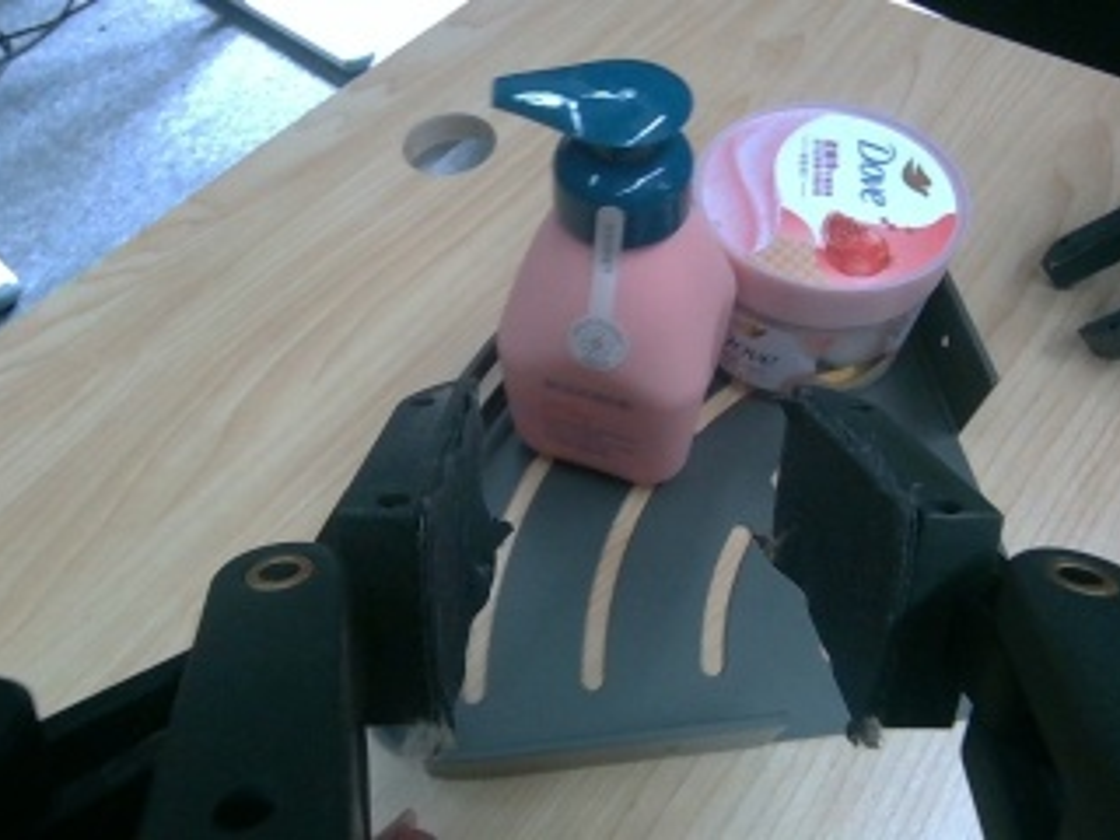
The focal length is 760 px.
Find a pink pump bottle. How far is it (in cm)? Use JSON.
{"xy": [610, 330], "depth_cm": 21.8}
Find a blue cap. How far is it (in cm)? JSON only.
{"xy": [610, 103], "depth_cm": 18.4}
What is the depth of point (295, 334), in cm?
34.2
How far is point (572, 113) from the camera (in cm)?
18.2
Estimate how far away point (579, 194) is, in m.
0.195
